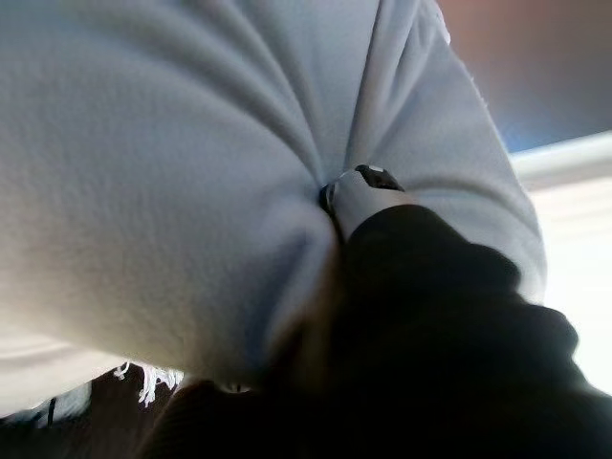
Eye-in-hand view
- Range to the spot at pixel (x=262, y=349)? A rough figure will do.
- 6 centimetres.
- Range to the spot at pixel (x=272, y=345)? A rough figure will do.
- 6 centimetres.
- Range to the spot at pixel (x=274, y=341)? A rough figure will do.
- 6 centimetres.
